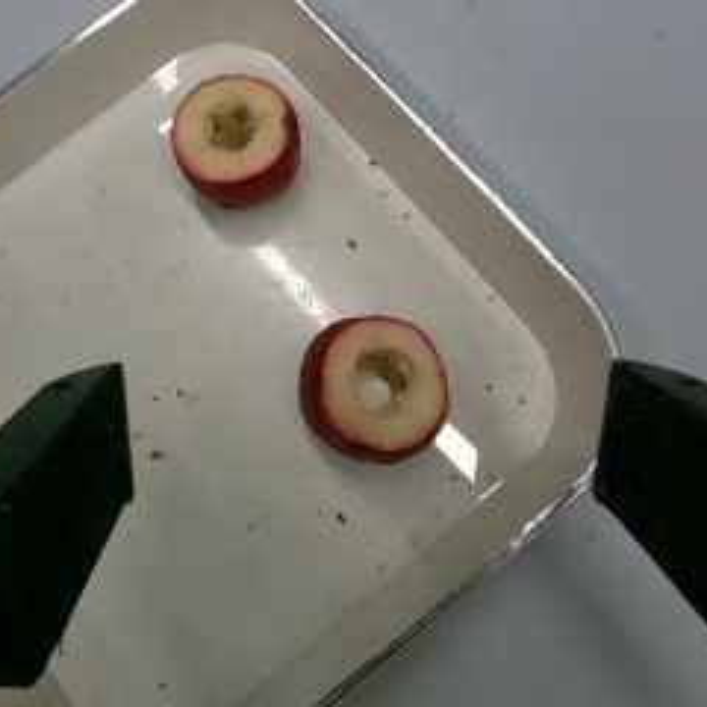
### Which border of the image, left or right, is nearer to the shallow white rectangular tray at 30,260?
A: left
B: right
A

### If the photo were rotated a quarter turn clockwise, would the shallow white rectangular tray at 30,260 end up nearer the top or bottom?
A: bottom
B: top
B

